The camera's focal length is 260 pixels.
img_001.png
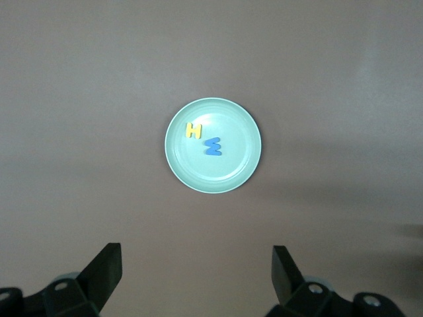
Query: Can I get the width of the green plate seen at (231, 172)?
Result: 201 mm
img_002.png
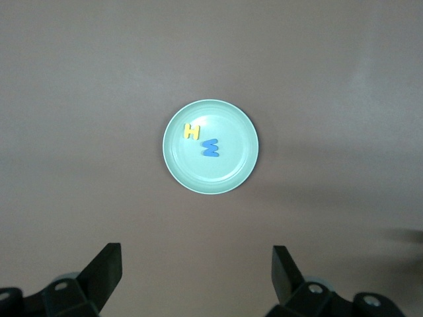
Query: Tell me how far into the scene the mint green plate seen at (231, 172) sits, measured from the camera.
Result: 558 mm
